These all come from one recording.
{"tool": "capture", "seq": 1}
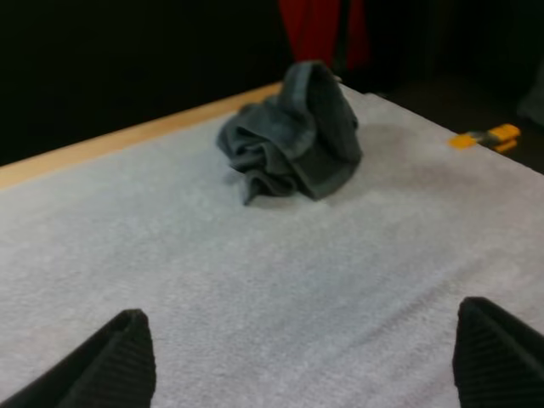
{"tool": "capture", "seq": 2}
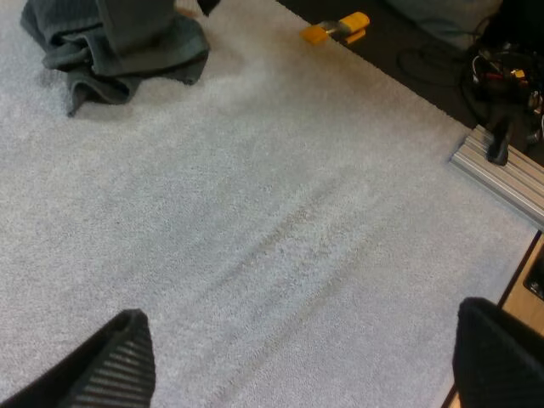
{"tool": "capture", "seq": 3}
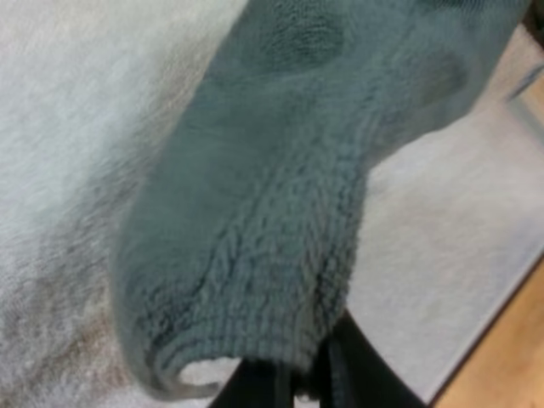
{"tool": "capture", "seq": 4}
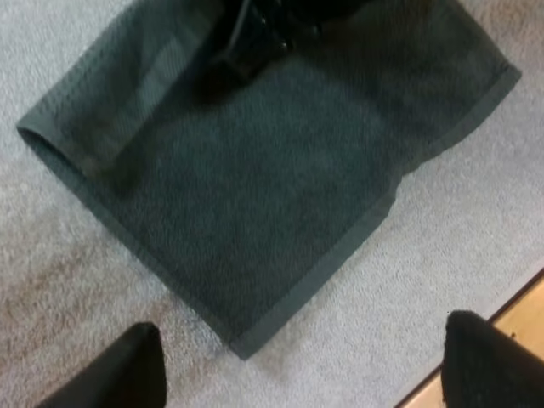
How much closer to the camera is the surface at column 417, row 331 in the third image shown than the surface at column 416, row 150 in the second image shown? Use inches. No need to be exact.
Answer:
8
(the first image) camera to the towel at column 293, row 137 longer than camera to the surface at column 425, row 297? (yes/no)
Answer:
Yes
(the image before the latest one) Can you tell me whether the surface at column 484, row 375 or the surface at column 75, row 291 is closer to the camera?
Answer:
surface at column 75, row 291
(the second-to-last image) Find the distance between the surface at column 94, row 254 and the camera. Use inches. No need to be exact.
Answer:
13
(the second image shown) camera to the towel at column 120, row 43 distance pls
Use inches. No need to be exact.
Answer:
20
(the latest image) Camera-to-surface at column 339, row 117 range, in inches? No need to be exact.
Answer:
14
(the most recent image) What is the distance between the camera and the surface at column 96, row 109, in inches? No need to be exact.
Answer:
13
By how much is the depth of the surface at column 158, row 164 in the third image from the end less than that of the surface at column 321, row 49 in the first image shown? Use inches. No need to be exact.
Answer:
47
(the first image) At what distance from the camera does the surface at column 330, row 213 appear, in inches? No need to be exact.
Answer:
24
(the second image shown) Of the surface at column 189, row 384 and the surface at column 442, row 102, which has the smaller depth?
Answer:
surface at column 189, row 384
